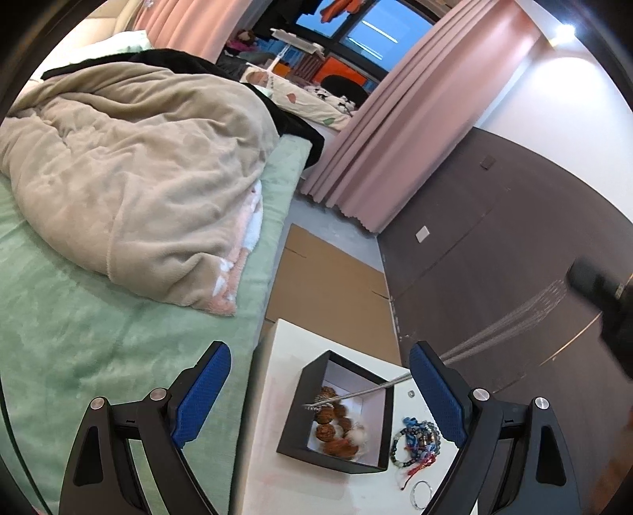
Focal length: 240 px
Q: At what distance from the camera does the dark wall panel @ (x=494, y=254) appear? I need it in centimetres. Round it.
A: about 85 centimeters
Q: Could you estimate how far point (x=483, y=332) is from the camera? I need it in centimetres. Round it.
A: about 76 centimeters
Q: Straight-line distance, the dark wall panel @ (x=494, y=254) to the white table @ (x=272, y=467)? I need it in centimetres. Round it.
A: about 108 centimeters
